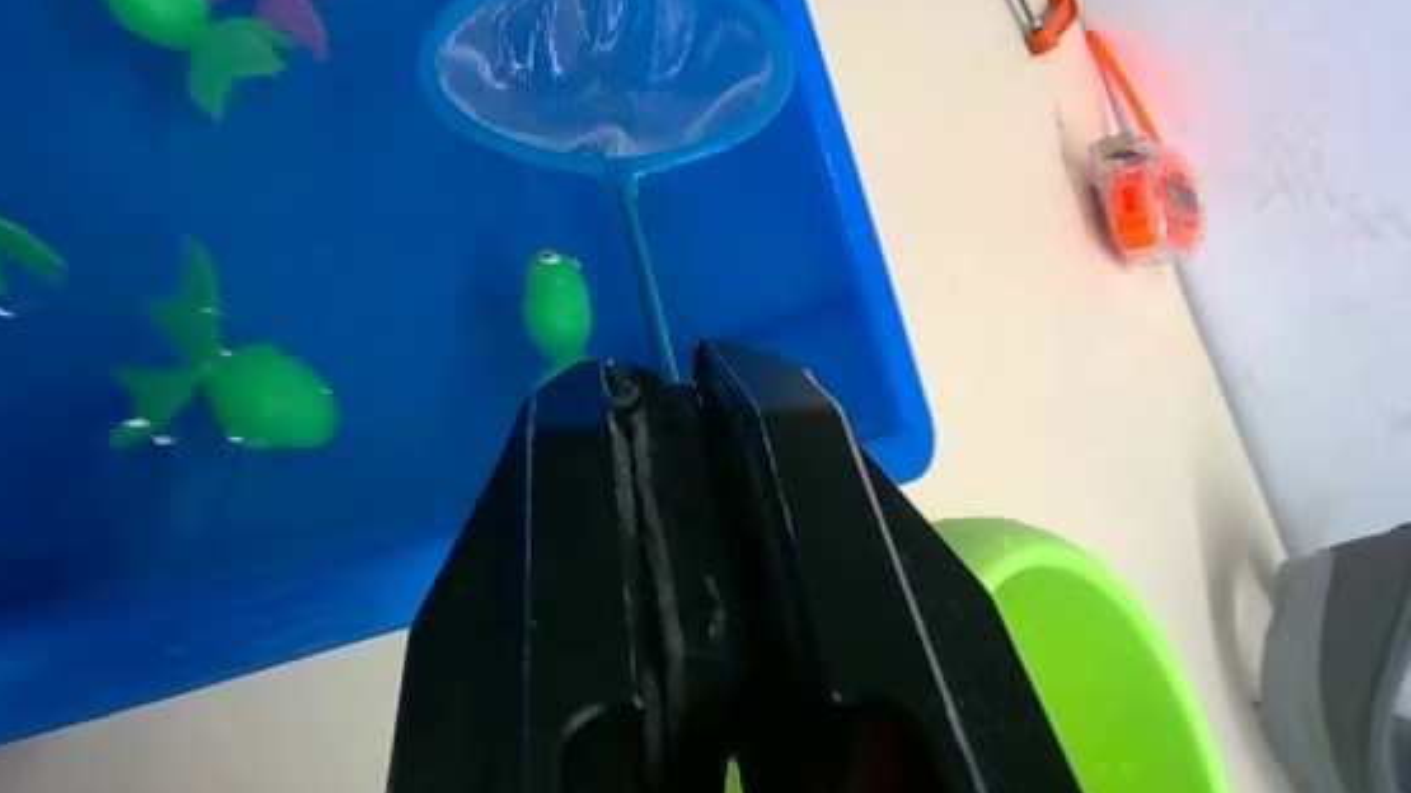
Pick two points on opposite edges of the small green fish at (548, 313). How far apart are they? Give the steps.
True span: about 1.4 cm
Edge pixels: (524, 313), (591, 313)
Apparent span = 591 - 524 = 67 px
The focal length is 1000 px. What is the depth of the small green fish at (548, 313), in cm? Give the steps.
Distance from the camera = focal length * true span / apparent span = 1000 * 1.4 / 67 = 20.9 cm
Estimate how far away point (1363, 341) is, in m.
0.534
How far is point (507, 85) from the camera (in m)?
0.199
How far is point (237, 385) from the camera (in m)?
0.177
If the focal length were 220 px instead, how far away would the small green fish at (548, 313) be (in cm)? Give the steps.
Distance from the camera = focal length * true span / apparent span = 220 * 1.4 / 67 = 4.6 cm
